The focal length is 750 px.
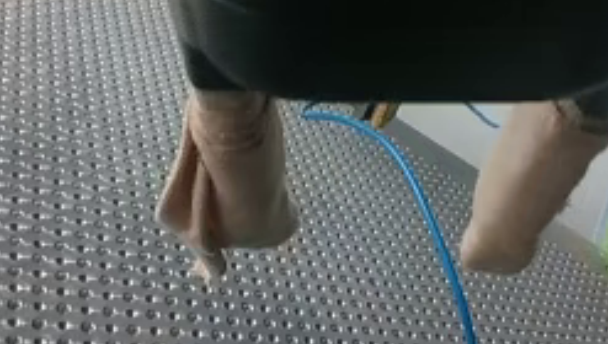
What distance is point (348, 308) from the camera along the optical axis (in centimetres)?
59.1

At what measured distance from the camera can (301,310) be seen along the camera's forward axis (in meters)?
0.565

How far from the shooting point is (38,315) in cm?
46.3

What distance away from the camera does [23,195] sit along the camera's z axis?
0.545 meters

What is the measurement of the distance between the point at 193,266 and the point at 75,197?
0.335 ft

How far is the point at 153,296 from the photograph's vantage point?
0.515m

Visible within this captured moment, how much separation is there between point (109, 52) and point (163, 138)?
14.1cm

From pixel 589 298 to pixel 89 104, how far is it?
533 mm

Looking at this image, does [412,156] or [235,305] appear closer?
[235,305]

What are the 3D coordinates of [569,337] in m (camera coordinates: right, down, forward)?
(0.249, 0.156, 0.690)

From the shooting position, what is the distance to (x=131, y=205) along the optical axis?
58.5 centimetres

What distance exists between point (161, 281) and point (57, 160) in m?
0.140

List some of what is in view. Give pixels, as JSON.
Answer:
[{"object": "blue cable", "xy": [436, 234]}]

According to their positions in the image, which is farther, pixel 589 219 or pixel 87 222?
pixel 589 219

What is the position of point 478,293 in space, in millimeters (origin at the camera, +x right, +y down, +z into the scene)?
(163, 113, 688)

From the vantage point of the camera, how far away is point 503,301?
2.282ft

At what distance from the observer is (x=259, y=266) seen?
588 mm
